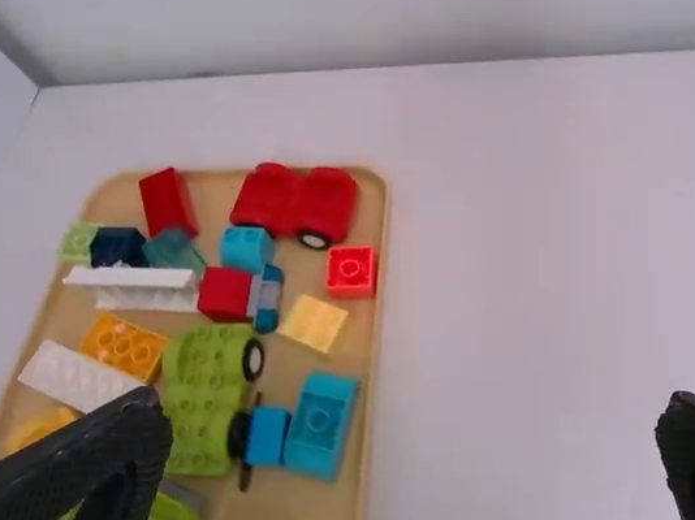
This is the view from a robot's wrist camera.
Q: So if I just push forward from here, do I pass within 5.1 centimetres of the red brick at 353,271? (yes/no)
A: no
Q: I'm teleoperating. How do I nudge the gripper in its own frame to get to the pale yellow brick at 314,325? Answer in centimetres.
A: 6.5 centimetres to the left, 13.3 centimetres down, 21.1 centimetres forward
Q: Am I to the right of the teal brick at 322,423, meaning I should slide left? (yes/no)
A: yes
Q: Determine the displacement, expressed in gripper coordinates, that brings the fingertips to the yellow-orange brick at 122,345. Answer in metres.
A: 0.204 metres to the left, 0.155 metres down, 0.217 metres forward
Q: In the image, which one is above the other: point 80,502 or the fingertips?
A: the fingertips
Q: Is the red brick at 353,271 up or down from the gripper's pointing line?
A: down
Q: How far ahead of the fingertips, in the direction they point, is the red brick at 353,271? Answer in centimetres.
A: 24.7 centimetres
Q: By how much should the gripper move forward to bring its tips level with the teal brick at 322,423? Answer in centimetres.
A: 15.7 centimetres
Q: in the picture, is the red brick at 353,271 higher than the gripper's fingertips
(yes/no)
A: yes
